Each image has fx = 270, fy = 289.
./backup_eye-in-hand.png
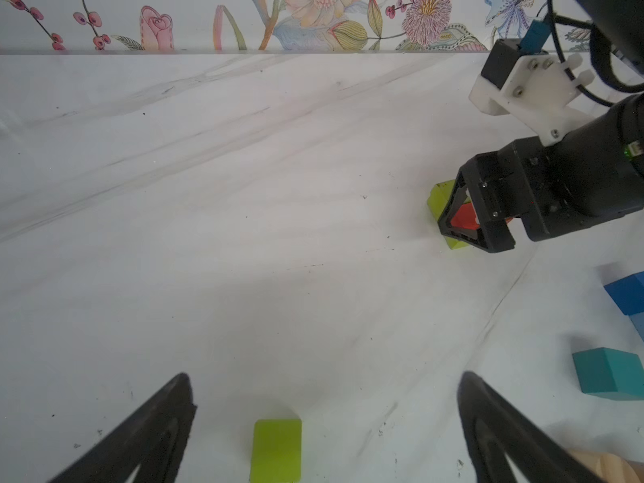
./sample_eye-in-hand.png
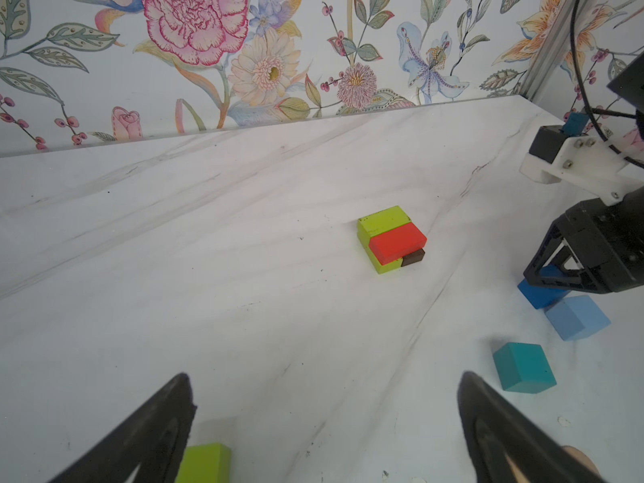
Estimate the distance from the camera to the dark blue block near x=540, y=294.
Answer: 28.7 centimetres.
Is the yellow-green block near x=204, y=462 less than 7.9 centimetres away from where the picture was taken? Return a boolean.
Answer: False
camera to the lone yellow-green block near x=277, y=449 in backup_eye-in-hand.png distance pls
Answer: 16.9 centimetres.
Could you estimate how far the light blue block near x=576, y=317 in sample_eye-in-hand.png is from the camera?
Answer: 25.6 centimetres.
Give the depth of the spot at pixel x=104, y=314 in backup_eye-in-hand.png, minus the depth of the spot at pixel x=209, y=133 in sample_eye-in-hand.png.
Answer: -27.3 centimetres.
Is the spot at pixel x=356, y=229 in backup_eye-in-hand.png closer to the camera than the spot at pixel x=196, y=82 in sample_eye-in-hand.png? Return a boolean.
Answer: True
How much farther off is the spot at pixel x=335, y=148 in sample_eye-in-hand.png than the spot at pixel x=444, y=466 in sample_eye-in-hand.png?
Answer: 26.8 centimetres.
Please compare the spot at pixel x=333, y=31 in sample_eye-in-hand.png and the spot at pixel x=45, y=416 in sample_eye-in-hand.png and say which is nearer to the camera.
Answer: The spot at pixel x=45, y=416 in sample_eye-in-hand.png.
